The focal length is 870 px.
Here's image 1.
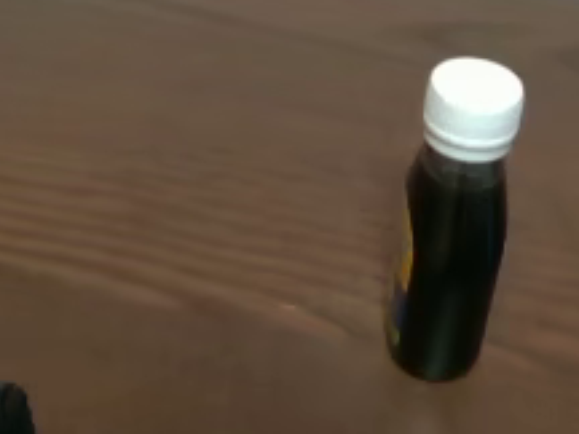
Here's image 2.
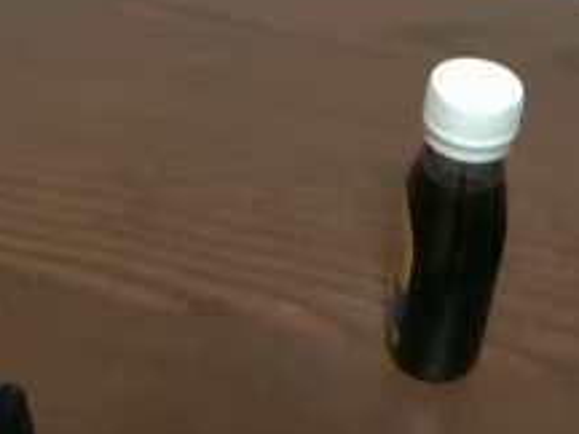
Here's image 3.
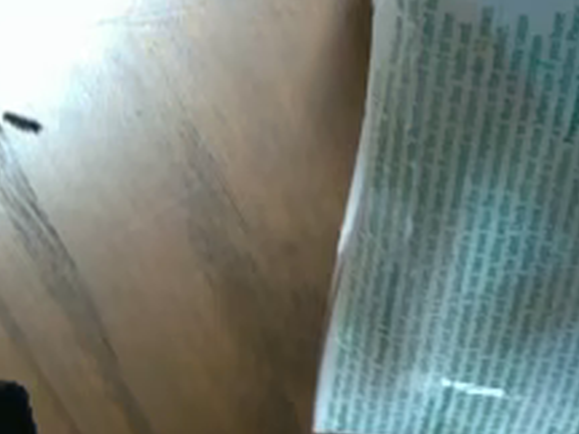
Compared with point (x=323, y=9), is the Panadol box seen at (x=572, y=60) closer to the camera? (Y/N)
Y
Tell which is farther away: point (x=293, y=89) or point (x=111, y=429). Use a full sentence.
When point (x=293, y=89) and point (x=111, y=429) are compared by camera distance, the farther is point (x=111, y=429).
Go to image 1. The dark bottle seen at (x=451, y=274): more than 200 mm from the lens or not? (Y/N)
Y
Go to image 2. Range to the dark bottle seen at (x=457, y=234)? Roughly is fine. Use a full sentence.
The camera sees the dark bottle seen at (x=457, y=234) at a depth of 273 mm.
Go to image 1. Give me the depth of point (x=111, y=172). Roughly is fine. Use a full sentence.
Relative to the camera, point (x=111, y=172) sits at a depth of 404 mm.
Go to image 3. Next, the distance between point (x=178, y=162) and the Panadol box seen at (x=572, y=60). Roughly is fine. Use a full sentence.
Point (x=178, y=162) and the Panadol box seen at (x=572, y=60) sit about 76 mm from each other.
